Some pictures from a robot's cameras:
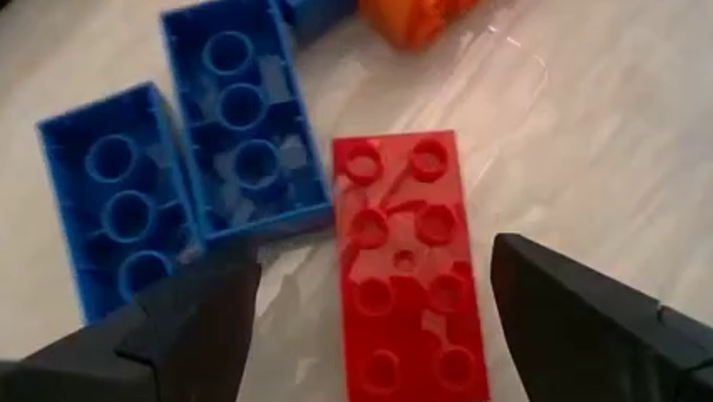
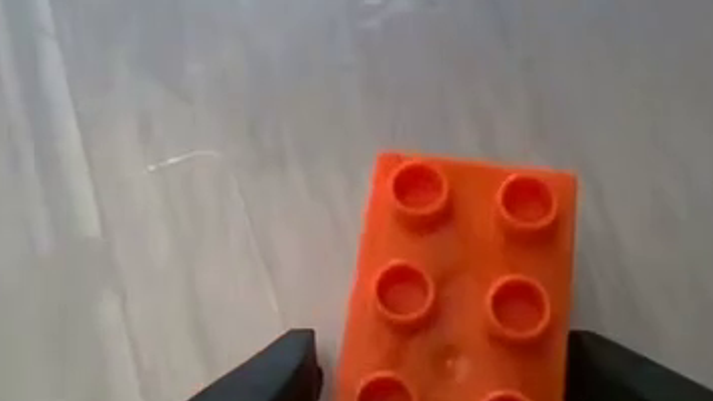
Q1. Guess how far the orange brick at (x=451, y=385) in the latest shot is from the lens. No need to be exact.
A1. 3 inches

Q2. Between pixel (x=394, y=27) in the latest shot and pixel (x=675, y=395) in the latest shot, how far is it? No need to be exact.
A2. 3 inches

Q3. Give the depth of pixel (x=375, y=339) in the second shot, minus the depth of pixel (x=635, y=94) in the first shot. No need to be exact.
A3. -3 inches

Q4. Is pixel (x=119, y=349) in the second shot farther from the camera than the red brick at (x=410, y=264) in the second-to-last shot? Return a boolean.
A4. false

